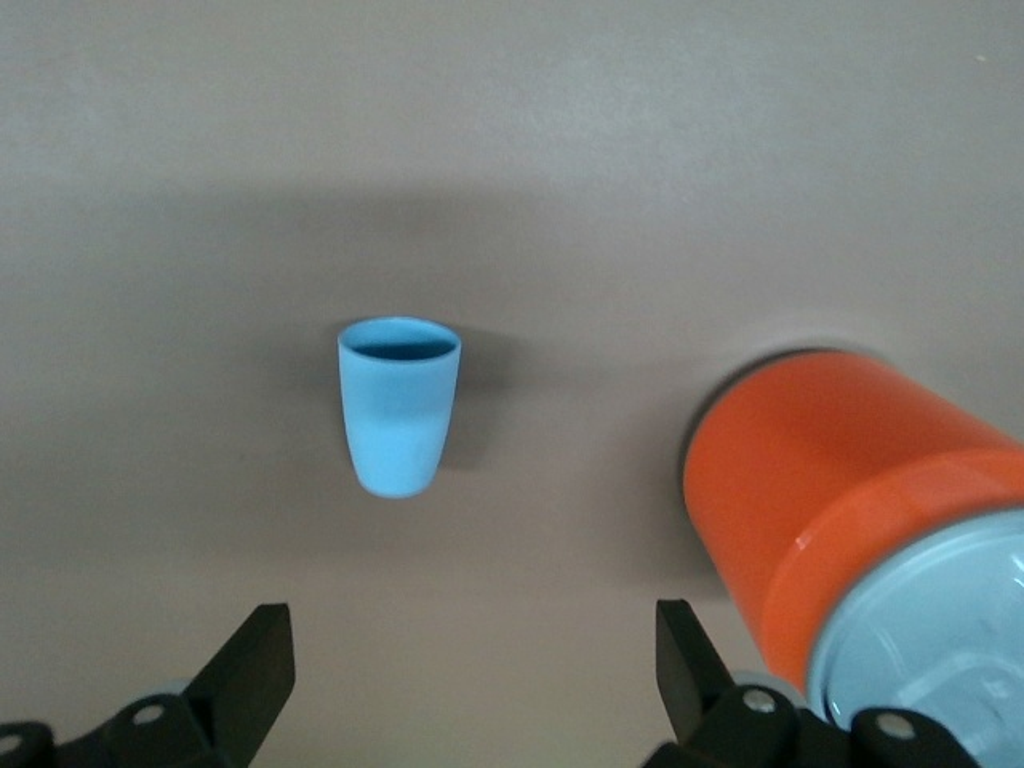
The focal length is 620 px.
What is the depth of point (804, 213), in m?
0.400
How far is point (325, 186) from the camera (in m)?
0.394
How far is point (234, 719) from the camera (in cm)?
11.9
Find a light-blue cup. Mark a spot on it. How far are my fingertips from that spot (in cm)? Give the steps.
Where the fingertips would meet: pixel (475, 611), depth ≈ 16.4 cm
Light-blue cup: pixel (378, 391), depth ≈ 37.8 cm
Forward = object depth - fingertip depth = 37.8 - 16.4 = 21.4 cm
Right of the fingertips ≈ -7.3 cm
Down from the fingertips ≈ -5.7 cm
Total distance = √(forward² + right² + down²) = √(21.4² + (-7.3)² + (-5.7)²) = 23.3 cm
